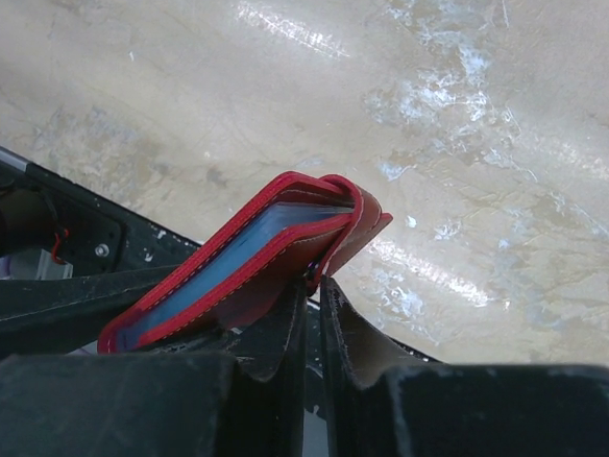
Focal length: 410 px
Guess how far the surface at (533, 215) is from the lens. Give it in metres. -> 0.320
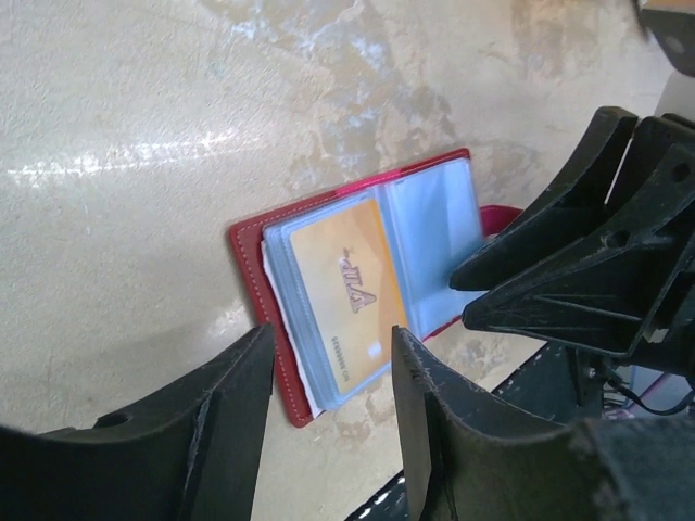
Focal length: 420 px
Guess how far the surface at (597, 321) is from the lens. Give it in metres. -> 0.209
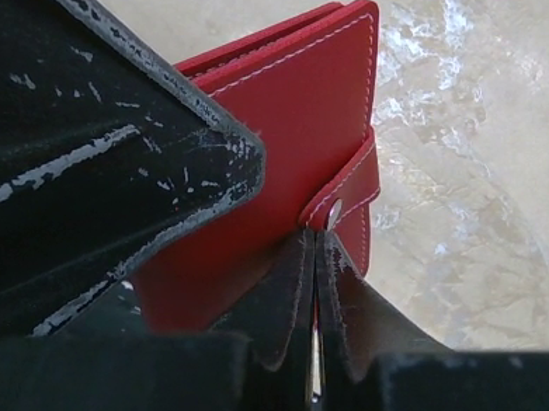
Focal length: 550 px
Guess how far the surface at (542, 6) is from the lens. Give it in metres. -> 0.325
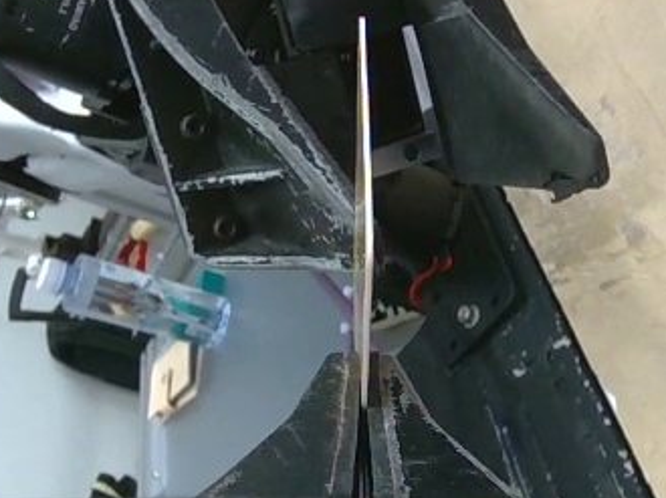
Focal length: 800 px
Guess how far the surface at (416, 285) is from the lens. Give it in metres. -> 0.509
